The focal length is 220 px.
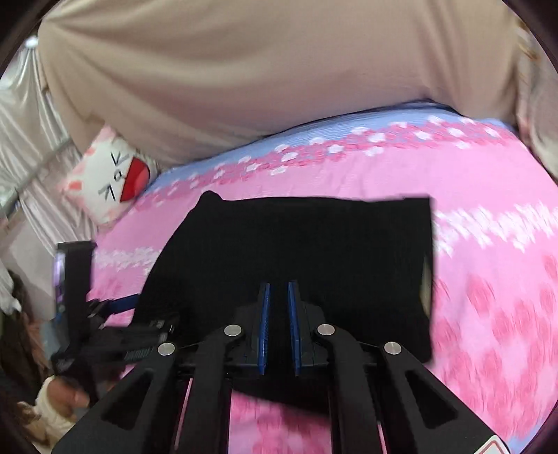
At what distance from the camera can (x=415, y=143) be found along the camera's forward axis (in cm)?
33.3

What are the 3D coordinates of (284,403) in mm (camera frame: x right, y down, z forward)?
(4, 137, 137)

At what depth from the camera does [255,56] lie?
0.332 metres

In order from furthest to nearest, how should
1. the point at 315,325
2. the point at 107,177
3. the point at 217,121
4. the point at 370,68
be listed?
the point at 107,177, the point at 217,121, the point at 370,68, the point at 315,325

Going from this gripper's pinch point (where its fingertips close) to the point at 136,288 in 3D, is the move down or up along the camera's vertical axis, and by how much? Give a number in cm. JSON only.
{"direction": "down", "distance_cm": 6.2}

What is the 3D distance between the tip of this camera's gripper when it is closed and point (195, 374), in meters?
0.080

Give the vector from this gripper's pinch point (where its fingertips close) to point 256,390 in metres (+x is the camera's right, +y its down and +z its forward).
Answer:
(-0.021, 0.094, 0.018)

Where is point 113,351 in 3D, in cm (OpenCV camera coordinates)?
(-11.7, 8.1, 10.1)

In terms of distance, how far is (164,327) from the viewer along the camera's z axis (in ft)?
0.511

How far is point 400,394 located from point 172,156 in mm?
844

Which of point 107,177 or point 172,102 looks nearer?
point 172,102

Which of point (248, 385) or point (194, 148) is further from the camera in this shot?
point (194, 148)

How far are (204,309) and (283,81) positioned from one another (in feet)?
1.474

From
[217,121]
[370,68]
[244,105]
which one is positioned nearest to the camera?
[370,68]

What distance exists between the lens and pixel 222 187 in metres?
0.471

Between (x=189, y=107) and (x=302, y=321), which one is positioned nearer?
(x=302, y=321)

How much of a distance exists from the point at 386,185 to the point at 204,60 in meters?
0.456

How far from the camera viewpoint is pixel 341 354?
0.209ft

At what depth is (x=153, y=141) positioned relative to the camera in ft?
2.029

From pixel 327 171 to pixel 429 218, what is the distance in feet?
0.673

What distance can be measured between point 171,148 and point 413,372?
805mm

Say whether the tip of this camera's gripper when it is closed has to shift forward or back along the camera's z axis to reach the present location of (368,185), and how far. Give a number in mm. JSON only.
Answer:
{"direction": "forward", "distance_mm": 169}

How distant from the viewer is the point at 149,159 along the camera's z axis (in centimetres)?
71.8

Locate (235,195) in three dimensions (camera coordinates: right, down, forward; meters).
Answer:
(-0.088, -0.078, 0.419)

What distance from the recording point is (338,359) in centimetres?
6.2

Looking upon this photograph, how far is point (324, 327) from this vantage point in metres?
0.079
